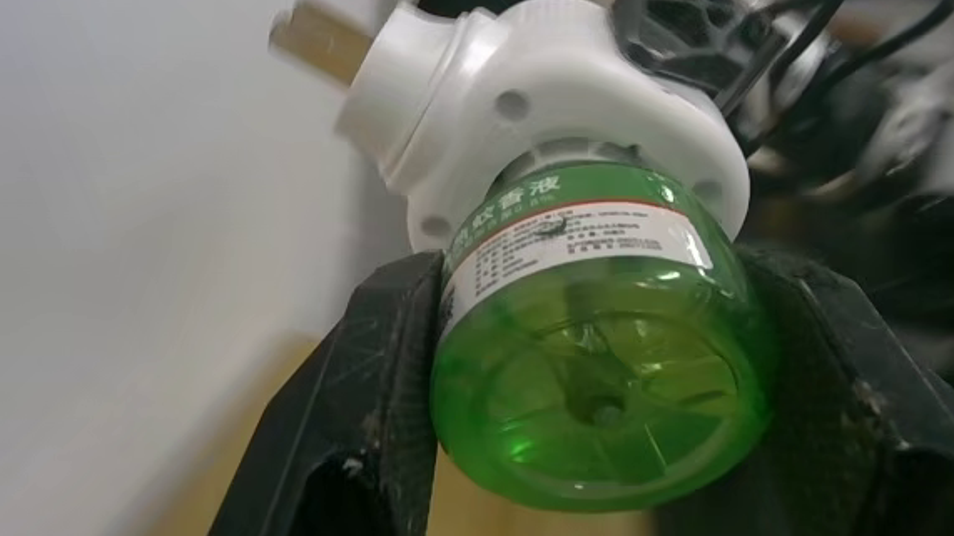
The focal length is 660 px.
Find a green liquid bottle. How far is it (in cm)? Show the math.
Position in the image: (598, 366)
Opposite edges: (444, 317), (775, 356)
Size in the image = sqrt((775 - 444)^2 + (356 - 317)^2) = 333 px
True size: about 3.9 cm
Depth = focal length * true size / size in the image = 660 * 3.9 / 333 = 7.7 cm
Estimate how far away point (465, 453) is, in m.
0.081
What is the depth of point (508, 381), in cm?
7.5
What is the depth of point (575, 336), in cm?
7.3
